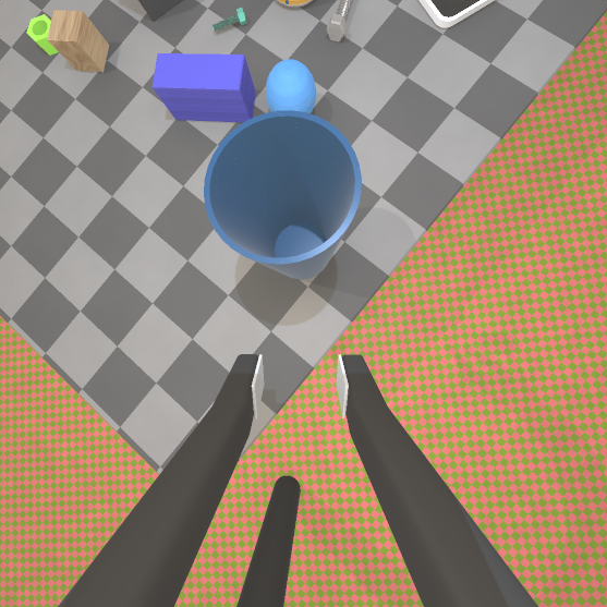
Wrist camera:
Query: Tell which is farther away: the bolt at [338, 21] or the cup at [283, 191].
Result: That's the bolt.
Query: Between the ball at [290, 87] and the nut at [40, 33], which is at greater depth?
Result: The nut, by depth.
Query: For this image, determine the depth of the block at [205, 86].
Result: 20.6cm, roughly.
Query: the depth at point [449, 59]?
Result: It's 22.7cm away.
Query: How far back from the lens is point [293, 191]?
Result: Around 17.9cm.
Query: Looking at this photo, what's the depth of point [604, 281]?
Result: Looks like 80.6cm.
Query: Given point [328, 155] and point [230, 9], return the one farther from the camera.
Result: Point [230, 9] is the more distant one.
